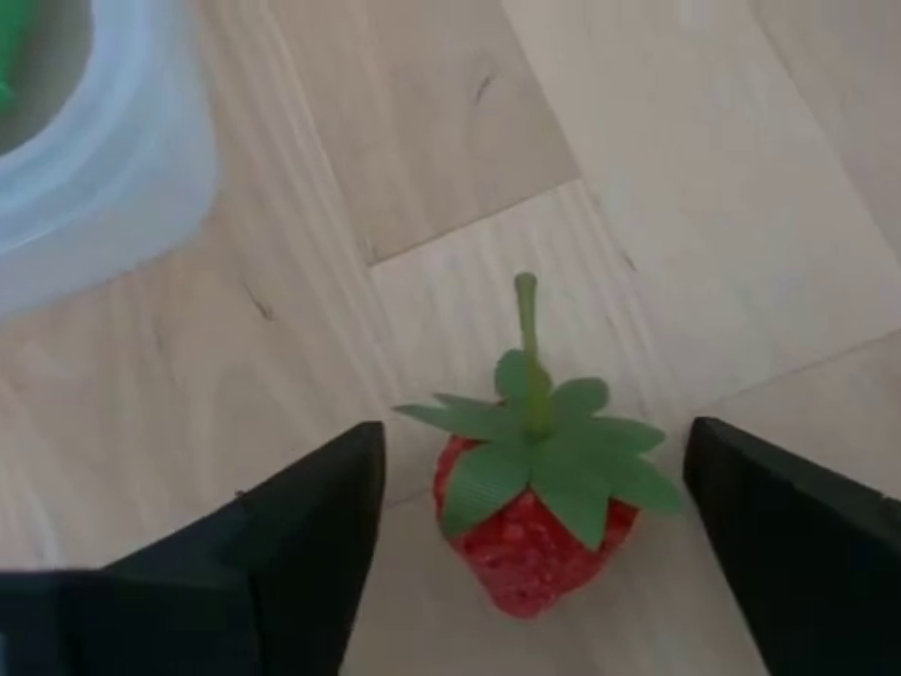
- Is the fingertip distance to the small red strawberry at pixel (532, 517) shorter than 2.1 inches? Answer yes or no.
- yes
